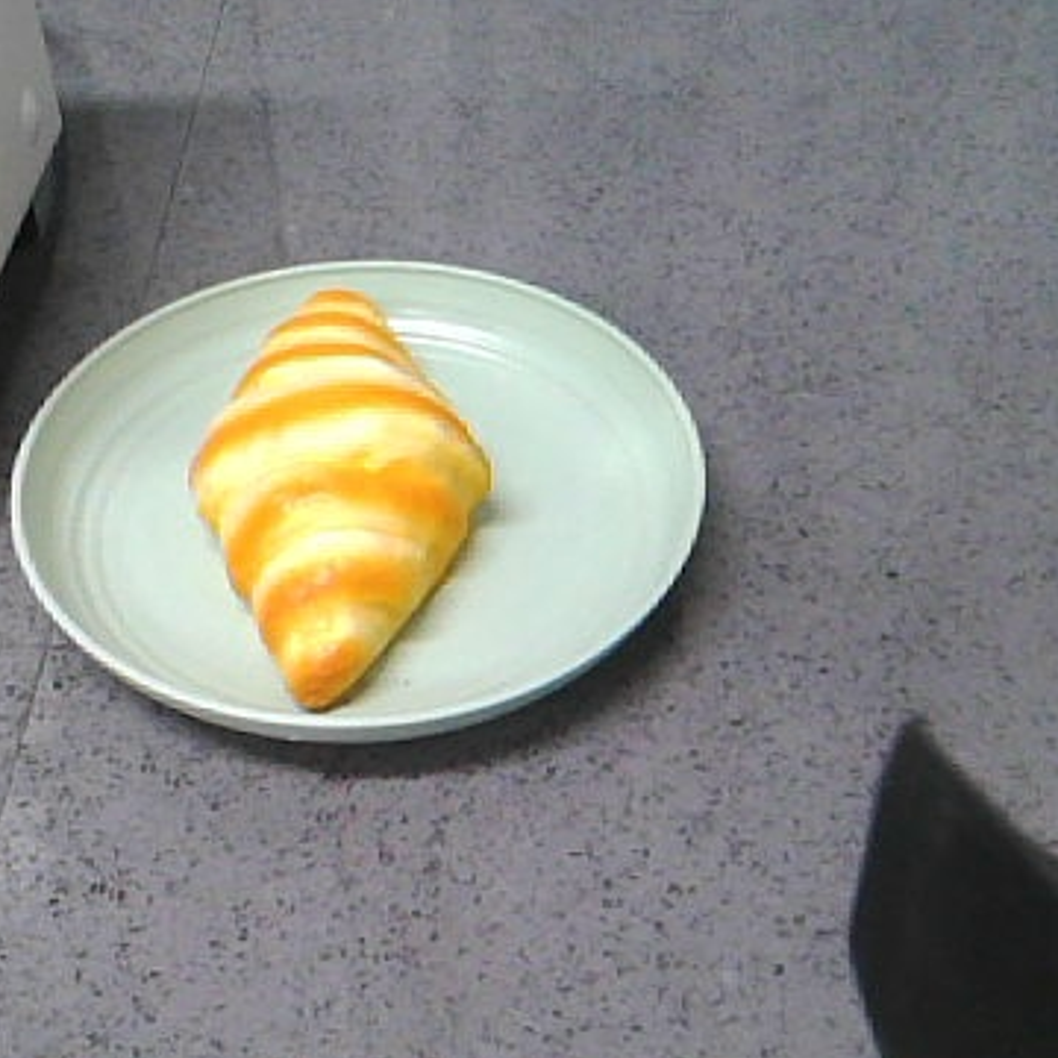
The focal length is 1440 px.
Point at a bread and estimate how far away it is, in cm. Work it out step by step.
Location: (342, 477)
Edge pixels: (230, 571), (447, 405)
Size in pixels = √((447 - 230)² + (571 - 405)²) = 273 px
True size ≈ 7.5 cm
Depth = focal length × true size / size in pixels = 1440 × 7.5 / 273 = 39.6 cm
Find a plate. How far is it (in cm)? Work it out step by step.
Location: (583, 536)
Edge pixels: (13, 502), (700, 502)
Size in pixels = 700 - 13 = 687 px
True size ≈ 19.1 cm
Depth = focal length × true size / size in pixels = 1440 × 19.1 / 687 = 40.0 cm
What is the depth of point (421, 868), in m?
0.346
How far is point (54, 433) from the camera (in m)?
0.435
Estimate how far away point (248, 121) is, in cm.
62.0
